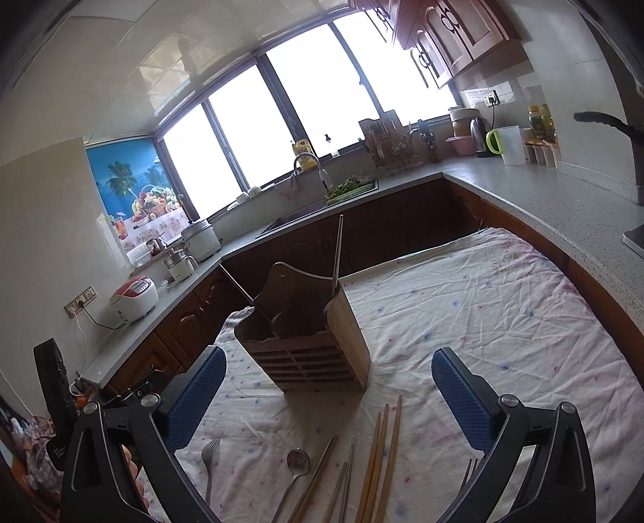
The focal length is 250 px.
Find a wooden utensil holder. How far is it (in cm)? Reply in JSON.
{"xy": [312, 345], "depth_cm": 28.1}
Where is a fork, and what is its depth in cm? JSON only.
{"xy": [206, 454], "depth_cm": 27.1}
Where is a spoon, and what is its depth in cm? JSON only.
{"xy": [298, 462], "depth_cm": 23.6}
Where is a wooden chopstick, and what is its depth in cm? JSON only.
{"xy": [399, 407], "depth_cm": 26.0}
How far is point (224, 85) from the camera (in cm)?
159.0
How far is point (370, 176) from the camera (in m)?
1.56
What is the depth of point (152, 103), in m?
1.35
